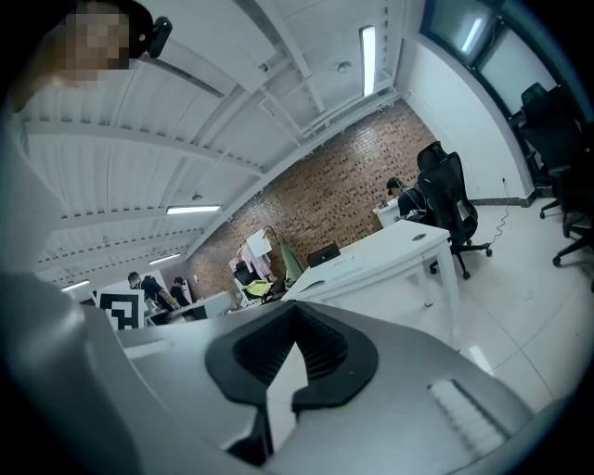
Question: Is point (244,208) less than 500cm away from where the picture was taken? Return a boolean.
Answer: true

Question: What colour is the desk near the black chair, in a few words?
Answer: It is white.

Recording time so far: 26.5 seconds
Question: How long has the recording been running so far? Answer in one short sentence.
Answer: The recording has been running for 26.5 seconds.

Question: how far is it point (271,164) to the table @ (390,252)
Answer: 310cm

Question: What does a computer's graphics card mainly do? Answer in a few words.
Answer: Renders images for display

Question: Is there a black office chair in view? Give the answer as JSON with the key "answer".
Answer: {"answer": "yes"}

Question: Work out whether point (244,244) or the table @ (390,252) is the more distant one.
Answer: point (244,244)

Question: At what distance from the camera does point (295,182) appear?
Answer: 281cm

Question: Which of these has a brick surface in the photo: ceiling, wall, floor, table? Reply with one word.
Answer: Wall

